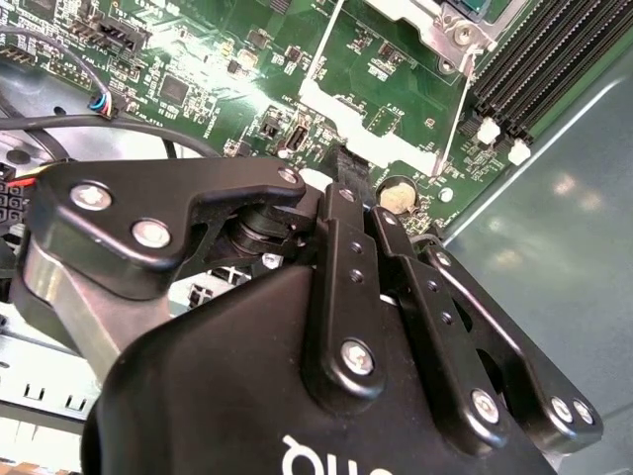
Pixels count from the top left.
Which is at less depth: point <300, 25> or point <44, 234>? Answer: Point <44, 234>, it seems.
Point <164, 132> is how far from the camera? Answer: Looks like 7.3 inches.
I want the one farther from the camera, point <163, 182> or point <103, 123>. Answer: Point <103, 123> is deeper.
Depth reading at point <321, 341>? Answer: Estimated at 2.7 inches.
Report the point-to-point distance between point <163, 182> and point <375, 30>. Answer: That's roughly 5.0 inches.
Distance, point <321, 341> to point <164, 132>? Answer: Estimated: 6.0 inches.
